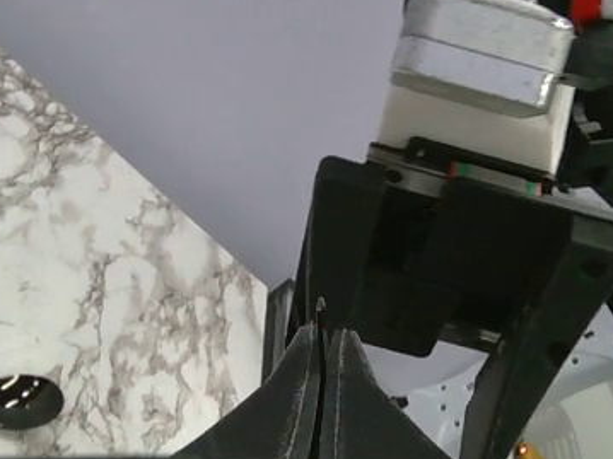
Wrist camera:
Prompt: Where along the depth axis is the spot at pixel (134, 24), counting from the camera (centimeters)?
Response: 69.4

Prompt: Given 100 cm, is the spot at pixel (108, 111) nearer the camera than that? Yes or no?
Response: yes

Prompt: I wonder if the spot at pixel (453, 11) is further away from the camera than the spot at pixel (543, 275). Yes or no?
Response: no

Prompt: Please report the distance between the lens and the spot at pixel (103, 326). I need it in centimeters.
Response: 56.0

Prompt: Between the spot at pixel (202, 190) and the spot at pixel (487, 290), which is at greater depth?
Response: spot at pixel (202, 190)

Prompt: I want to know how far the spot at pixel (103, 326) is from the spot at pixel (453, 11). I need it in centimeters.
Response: 46.4

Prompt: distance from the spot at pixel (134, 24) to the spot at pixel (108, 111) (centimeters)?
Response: 9.9

